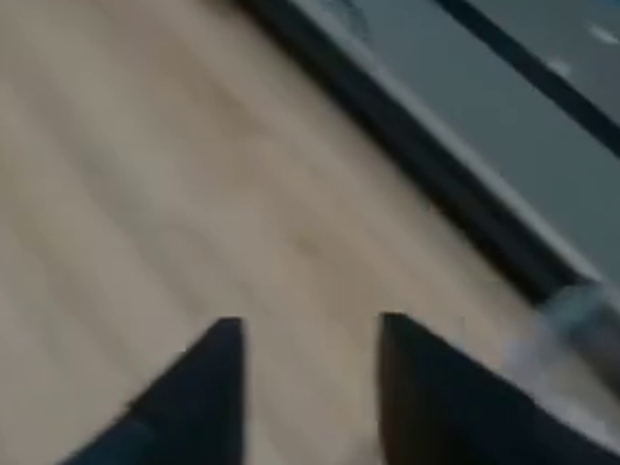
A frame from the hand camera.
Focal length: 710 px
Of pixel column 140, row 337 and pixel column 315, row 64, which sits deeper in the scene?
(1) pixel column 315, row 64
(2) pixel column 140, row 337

1

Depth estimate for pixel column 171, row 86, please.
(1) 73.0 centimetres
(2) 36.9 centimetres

2

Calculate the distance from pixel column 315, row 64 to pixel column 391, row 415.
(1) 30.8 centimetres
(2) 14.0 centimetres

1

